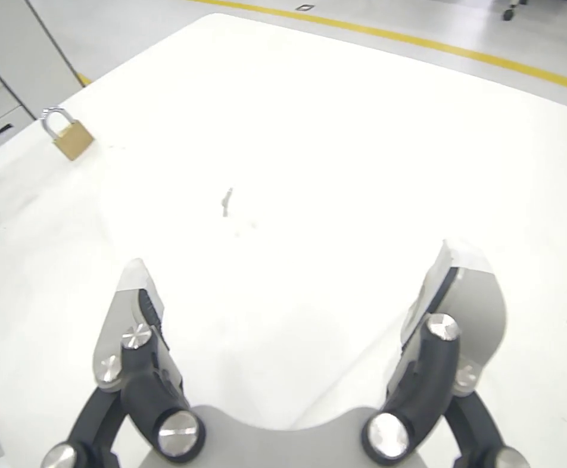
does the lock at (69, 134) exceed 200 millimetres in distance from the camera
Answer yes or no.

Yes.

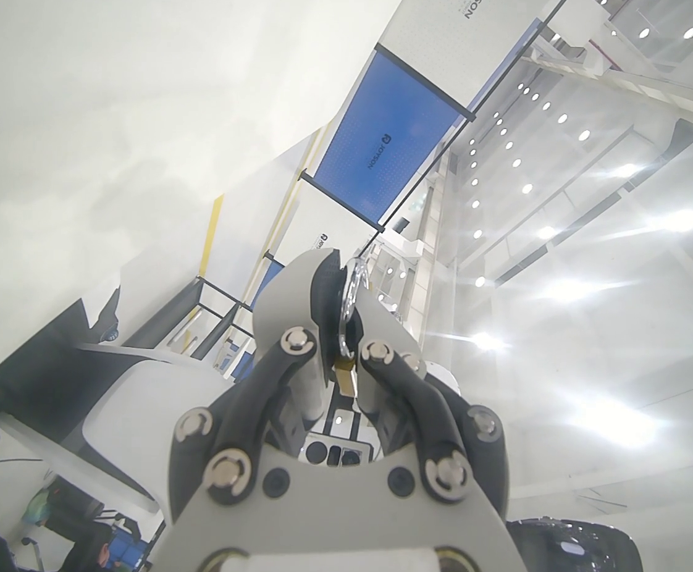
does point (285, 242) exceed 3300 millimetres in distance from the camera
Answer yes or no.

Yes.

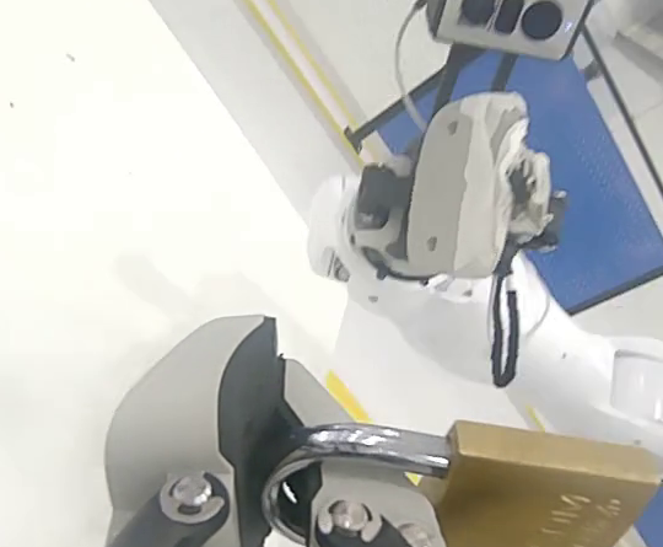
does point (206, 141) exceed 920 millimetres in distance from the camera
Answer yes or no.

No.

